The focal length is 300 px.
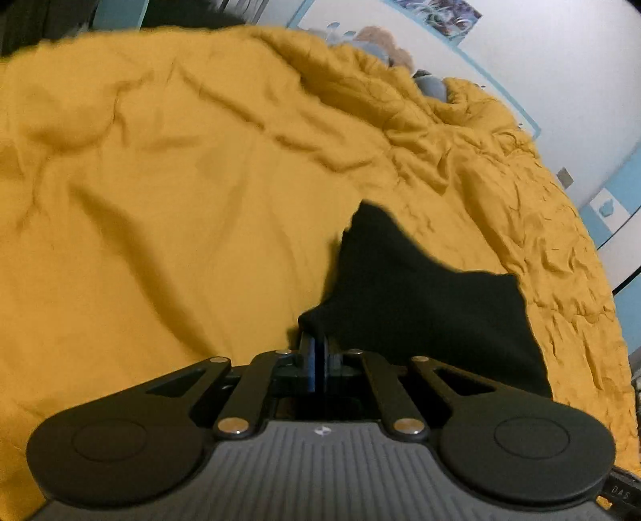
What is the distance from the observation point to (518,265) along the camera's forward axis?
46.9 centimetres

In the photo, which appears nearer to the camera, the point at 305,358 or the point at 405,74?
the point at 305,358

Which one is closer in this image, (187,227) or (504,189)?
(187,227)

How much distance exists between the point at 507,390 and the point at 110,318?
15.8 cm

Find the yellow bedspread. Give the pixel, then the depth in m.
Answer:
(160, 200), 0.163 m

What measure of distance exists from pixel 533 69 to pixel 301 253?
1.952 m

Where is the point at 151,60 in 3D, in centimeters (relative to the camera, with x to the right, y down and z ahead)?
(-19.1, -23.1, 23.3)

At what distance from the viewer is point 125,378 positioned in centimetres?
10.2

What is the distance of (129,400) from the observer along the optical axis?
2.39 inches

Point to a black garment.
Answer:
(424, 296)

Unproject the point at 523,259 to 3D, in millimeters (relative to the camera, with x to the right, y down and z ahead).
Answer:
(390, -19, 490)

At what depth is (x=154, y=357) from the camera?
11.6cm

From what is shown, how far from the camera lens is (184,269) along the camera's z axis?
146 millimetres

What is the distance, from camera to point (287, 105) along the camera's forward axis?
0.367 metres

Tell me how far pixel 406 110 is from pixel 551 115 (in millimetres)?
1650

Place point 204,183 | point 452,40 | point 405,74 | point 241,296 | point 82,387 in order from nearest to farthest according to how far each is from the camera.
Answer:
point 82,387
point 241,296
point 204,183
point 405,74
point 452,40

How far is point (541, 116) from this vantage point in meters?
1.320

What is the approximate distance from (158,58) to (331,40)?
0.983m

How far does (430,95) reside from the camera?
2.715ft
